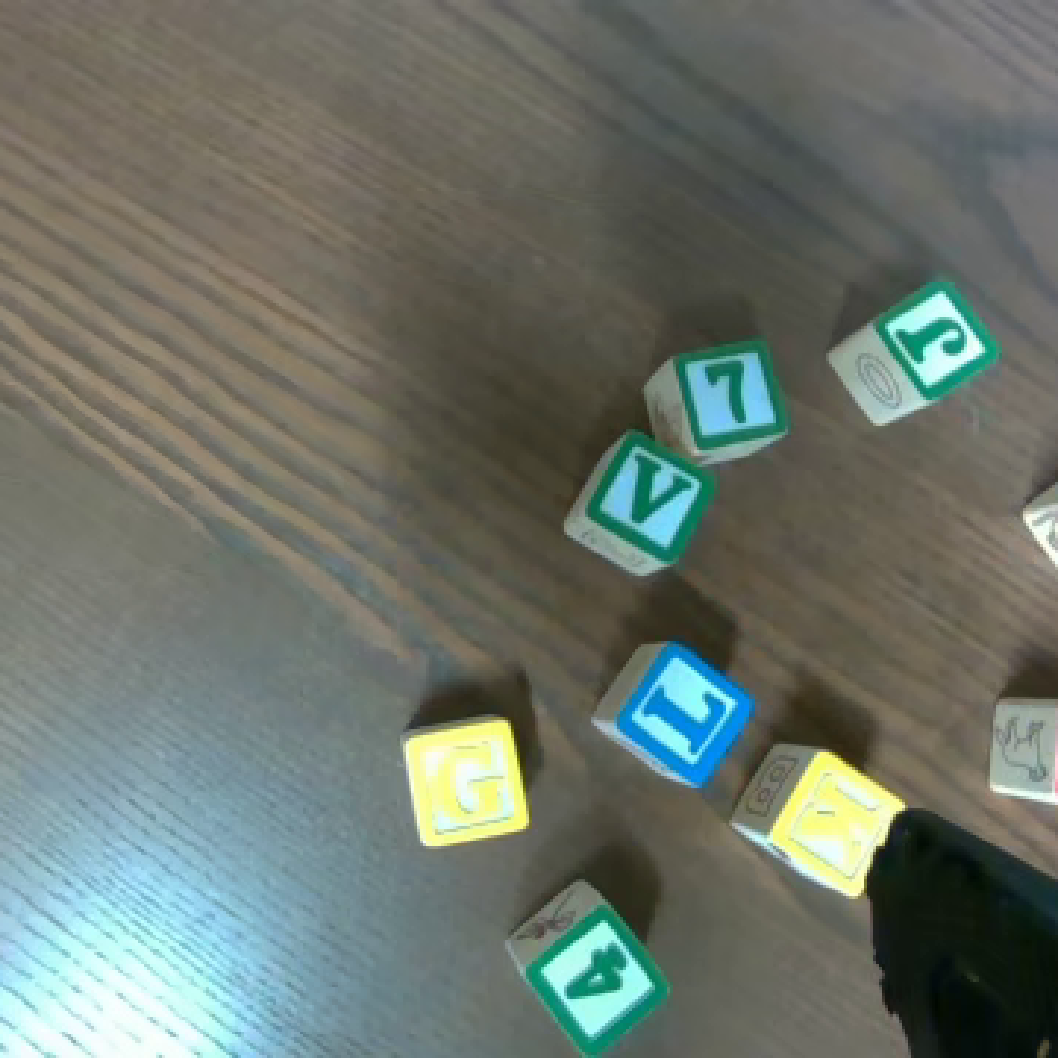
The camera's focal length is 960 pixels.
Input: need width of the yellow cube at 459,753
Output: 3.0 centimeters
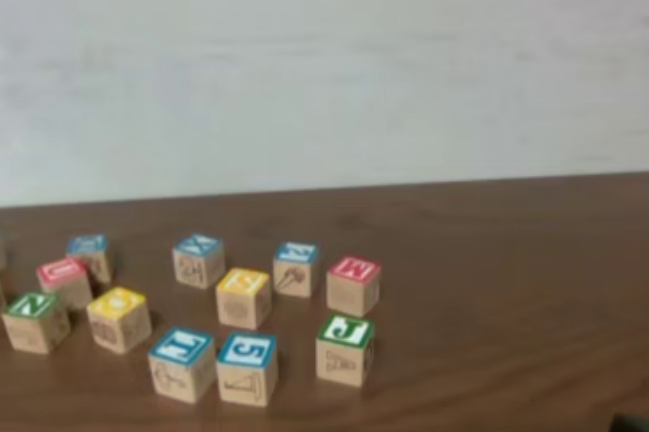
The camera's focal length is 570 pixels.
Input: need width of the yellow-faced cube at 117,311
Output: 3.8 centimeters
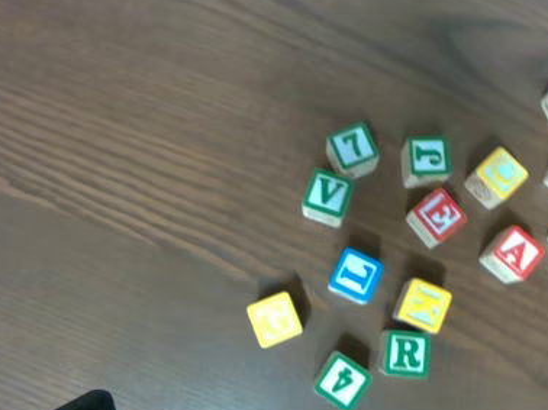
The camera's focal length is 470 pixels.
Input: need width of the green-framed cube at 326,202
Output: 3.1 centimeters
